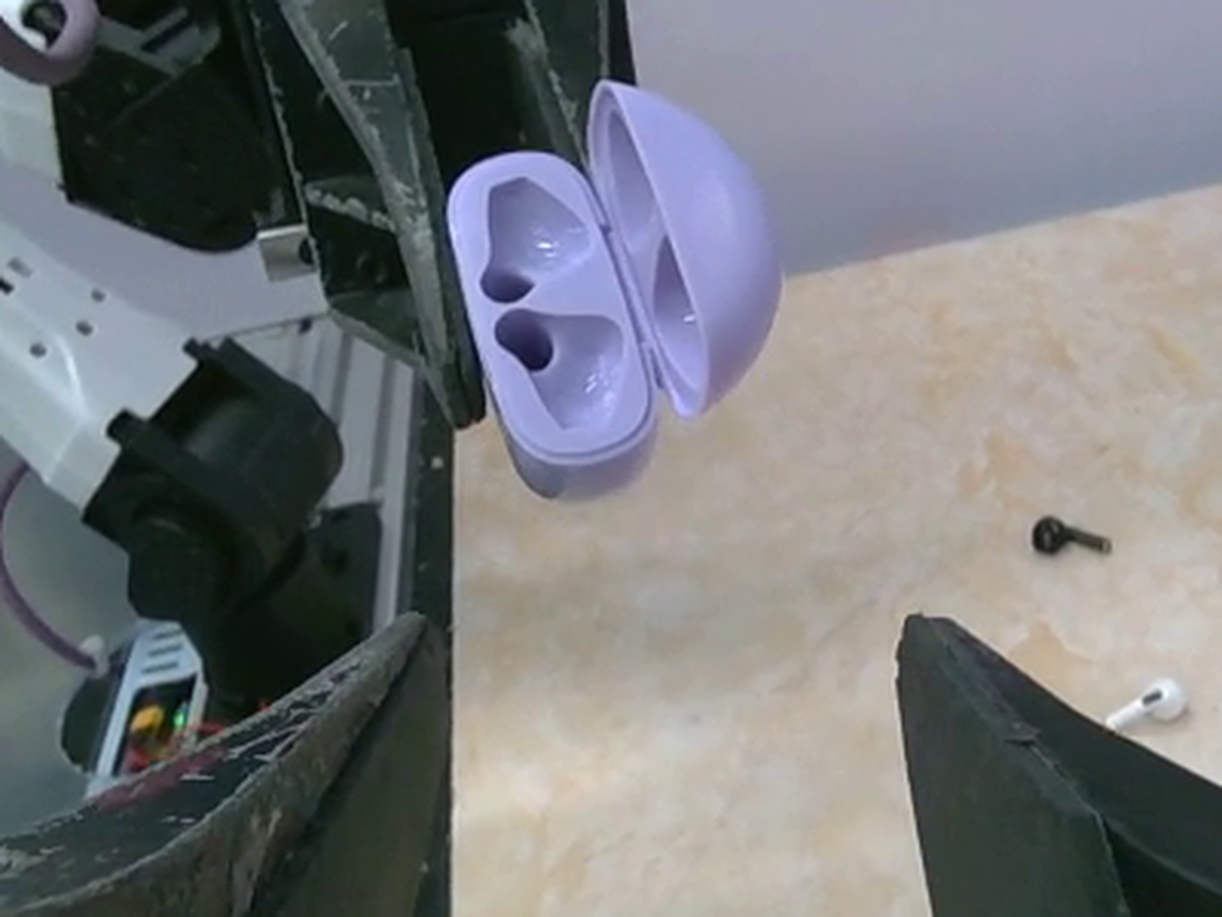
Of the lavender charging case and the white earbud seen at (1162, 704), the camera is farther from the white earbud.
